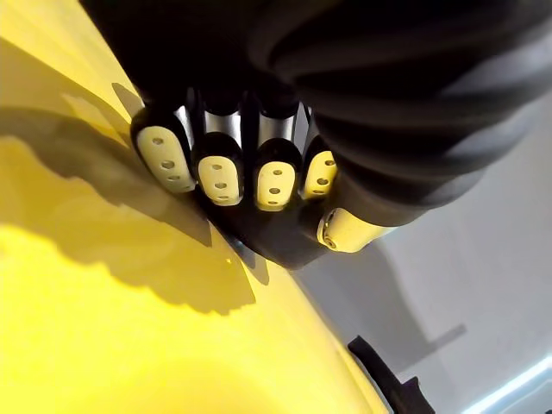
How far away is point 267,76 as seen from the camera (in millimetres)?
81

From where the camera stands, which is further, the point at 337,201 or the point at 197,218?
the point at 197,218

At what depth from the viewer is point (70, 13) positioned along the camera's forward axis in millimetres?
186

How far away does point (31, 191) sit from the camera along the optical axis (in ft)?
0.212

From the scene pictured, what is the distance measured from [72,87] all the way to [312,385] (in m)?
0.189

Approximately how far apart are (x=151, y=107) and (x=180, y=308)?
0.224ft

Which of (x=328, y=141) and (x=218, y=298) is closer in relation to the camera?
(x=328, y=141)

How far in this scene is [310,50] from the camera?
2.03 inches

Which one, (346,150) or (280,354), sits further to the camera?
(280,354)

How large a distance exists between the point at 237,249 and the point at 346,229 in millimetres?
90

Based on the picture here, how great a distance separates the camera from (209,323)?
0.095 meters

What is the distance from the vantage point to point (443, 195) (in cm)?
6.8

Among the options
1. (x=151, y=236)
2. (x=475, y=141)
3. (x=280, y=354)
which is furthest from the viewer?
(x=280, y=354)

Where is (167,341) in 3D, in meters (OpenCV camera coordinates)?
(-0.031, 0.034, 0.072)

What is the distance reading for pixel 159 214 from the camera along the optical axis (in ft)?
0.363

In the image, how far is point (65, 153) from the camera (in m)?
0.085

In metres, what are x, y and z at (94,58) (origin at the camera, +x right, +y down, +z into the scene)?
(-0.120, -0.101, 0.167)

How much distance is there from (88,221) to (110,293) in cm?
2.3

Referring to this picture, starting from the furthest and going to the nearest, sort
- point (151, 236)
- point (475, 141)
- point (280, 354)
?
point (280, 354) > point (151, 236) > point (475, 141)

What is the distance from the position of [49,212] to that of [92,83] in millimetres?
110

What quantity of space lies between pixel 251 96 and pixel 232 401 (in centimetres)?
10.1

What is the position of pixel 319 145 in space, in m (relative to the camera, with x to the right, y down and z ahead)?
(0.013, -0.025, 0.092)

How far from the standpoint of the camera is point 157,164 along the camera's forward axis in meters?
0.101
